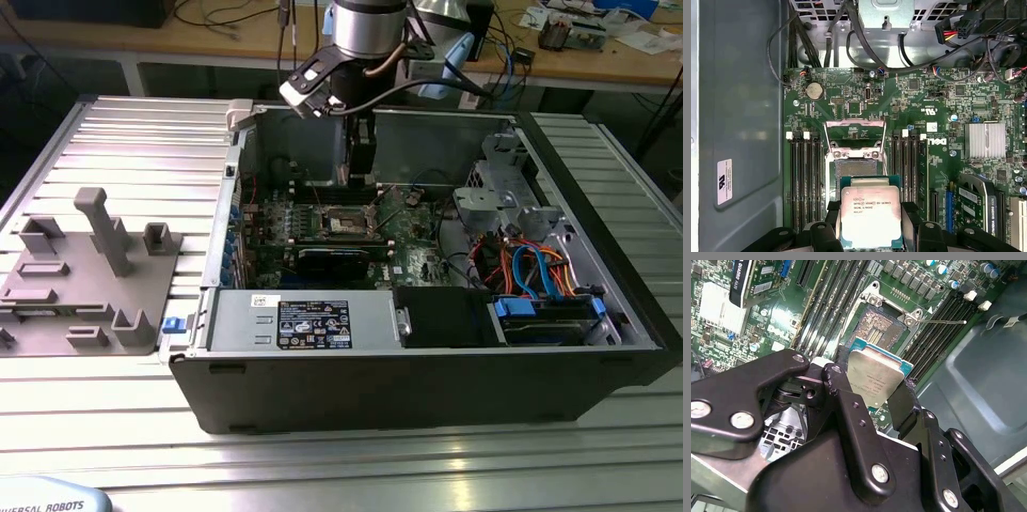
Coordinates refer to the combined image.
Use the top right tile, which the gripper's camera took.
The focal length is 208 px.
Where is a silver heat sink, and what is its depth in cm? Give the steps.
Position in the image: (985, 140)
Edges: (965, 140), (1005, 140)
Span in pixels = 1005 - 965 = 40 px
Physical span ≈ 4.6 cm
Depth = focal length × physical span / span in pixels = 208 × 4.6 / 40 = 23.9 cm
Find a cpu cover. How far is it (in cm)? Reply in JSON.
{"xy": [855, 137], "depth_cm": 25.8}
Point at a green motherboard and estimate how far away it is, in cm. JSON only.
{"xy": [849, 94], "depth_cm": 25.9}
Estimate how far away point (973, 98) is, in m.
0.259
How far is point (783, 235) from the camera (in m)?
0.097
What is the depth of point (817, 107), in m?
0.259
